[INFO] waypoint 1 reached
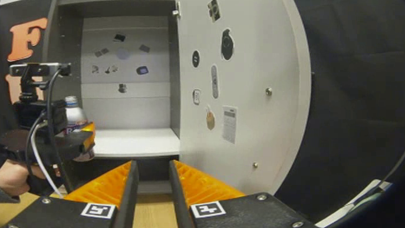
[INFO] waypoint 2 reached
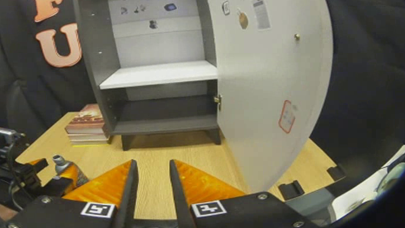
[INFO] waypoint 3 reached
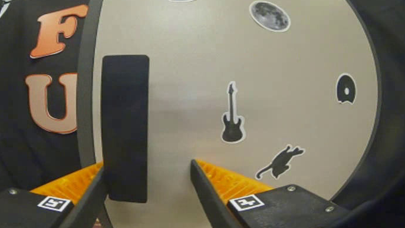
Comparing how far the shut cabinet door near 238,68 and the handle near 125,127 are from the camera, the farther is the shut cabinet door.
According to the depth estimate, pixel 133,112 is 111mm from the camera.
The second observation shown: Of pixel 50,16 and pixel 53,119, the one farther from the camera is pixel 53,119.
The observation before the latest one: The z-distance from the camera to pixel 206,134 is 803mm.
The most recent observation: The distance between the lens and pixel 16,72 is 447mm.
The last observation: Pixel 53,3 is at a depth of 486mm.
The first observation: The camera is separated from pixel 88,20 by 600mm.
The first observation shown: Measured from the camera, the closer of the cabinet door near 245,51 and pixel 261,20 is pixel 261,20.
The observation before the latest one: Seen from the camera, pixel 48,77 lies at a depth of 761mm.
